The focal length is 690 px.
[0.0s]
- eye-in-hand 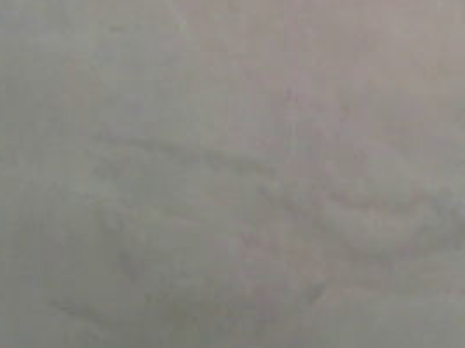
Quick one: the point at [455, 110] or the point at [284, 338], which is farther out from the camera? That's the point at [455, 110].
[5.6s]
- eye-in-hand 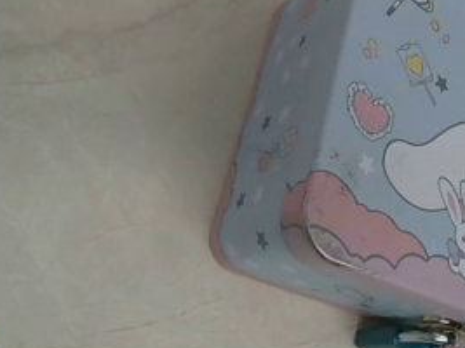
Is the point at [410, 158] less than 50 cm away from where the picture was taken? Yes.
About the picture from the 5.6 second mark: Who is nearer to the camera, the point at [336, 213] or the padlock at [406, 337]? The point at [336, 213] is the nearer one.
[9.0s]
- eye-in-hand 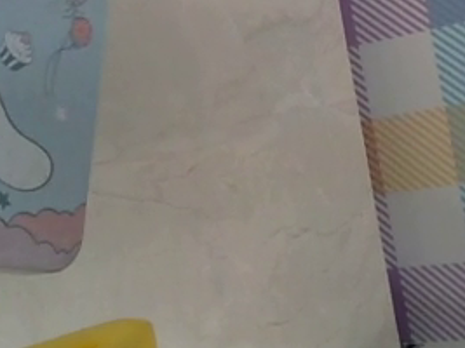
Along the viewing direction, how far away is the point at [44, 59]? Looks like 26.9 cm.
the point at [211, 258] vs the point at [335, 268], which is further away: Farther: the point at [335, 268]
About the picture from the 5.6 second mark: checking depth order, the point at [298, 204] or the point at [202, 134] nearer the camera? Should be the point at [298, 204].
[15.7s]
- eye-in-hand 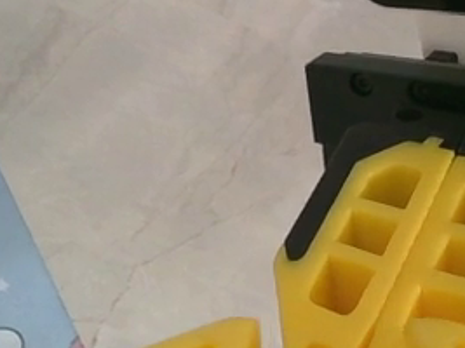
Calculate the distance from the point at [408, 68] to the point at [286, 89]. Estimated: 34.7 cm.
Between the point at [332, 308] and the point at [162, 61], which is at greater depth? It's the point at [162, 61].
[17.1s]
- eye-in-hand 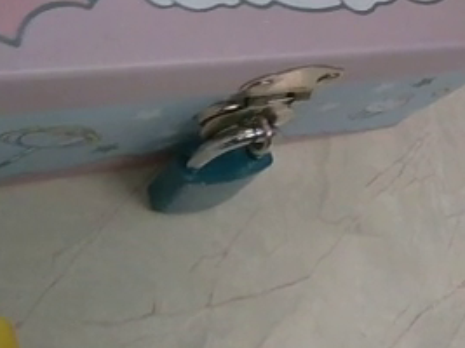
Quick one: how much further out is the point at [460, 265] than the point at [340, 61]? The point at [460, 265] is farther by 8.8 cm.
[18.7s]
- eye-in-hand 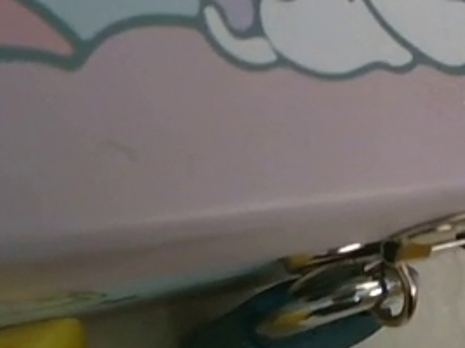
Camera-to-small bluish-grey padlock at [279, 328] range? 9.3 cm.
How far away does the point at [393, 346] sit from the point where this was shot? Estimated at 13.0 cm.
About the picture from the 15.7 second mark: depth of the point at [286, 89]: I'd estimate 50.6 cm.
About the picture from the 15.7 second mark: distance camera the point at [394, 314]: Roughly 11.8 cm.
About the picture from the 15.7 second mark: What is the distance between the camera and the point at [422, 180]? Roughly 13.2 cm.
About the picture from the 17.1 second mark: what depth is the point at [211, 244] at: Close to 18.7 cm.
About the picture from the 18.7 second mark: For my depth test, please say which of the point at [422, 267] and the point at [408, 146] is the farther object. The point at [422, 267] is further.
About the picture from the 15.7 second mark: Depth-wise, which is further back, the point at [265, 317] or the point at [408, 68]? The point at [265, 317] is further away.
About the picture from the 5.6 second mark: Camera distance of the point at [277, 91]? It's 25.8 cm away.
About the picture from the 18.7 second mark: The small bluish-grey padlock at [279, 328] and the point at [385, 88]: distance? It comes to 4.8 cm.
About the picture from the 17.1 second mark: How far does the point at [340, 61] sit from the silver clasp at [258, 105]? Around 2.1 cm, point to point.
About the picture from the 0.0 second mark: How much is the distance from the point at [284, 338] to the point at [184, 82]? Around 14.0 cm, point to point.
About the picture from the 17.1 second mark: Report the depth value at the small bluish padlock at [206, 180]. Roughly 16.4 cm.
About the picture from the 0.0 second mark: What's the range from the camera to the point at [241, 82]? 34.4 cm, roughly.
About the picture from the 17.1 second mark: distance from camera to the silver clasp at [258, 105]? The depth is 14.2 cm.
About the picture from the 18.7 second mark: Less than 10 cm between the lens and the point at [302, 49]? Yes.
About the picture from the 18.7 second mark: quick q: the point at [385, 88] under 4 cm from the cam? No.
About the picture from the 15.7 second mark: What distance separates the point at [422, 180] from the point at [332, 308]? They're about 3.0 cm apart.
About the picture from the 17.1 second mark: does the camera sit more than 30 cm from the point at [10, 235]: No.
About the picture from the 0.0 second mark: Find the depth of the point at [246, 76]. Looks like 34.8 cm.
